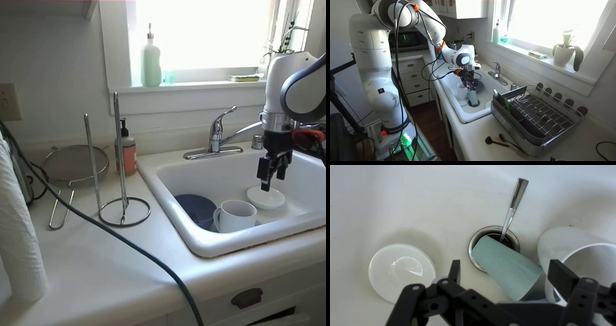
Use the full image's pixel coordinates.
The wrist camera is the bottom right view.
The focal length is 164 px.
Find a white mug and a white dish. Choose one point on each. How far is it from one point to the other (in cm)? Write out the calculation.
White mug: at (558, 241), depth ≈ 25.6 cm
White dish: at (401, 272), depth ≈ 37.0 cm
Difference across the image ≈ 30.2 cm
Depth difference = 37.0 - 25.6 = 11.4 cm
Straight-line distance = √(difference across the image² + depth difference²) = √(30.2² + 11.4²) = 32.3 cm
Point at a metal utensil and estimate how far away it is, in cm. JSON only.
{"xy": [516, 198], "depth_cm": 32.4}
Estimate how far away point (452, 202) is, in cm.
33.6
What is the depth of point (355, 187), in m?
0.288
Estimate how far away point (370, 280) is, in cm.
35.0
